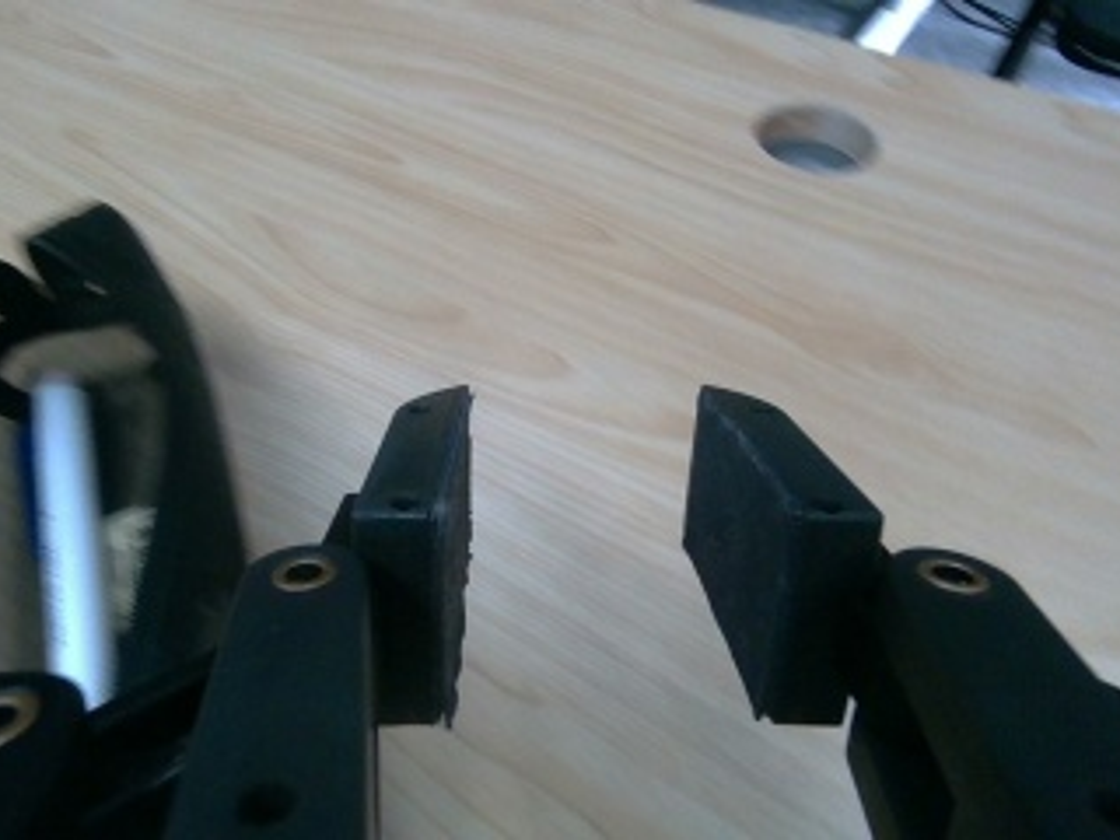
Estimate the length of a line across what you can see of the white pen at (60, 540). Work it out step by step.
Actual size ≈ 1.6 cm
Opposite edges: (37, 543), (100, 537)
Size in the image = √((100 - 37)² + (543 - 537)²) = 63 px
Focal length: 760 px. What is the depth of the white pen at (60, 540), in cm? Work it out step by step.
Depth = focal length × actual size / size in the image = 760 × 1.6 / 63 = 19.3 cm
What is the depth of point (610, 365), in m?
0.244
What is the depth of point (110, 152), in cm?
32.4
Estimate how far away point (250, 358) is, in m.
0.251
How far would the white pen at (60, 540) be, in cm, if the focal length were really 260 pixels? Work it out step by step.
Depth = focal length × actual size / size in the image = 260 × 1.6 / 63 = 6.6 cm
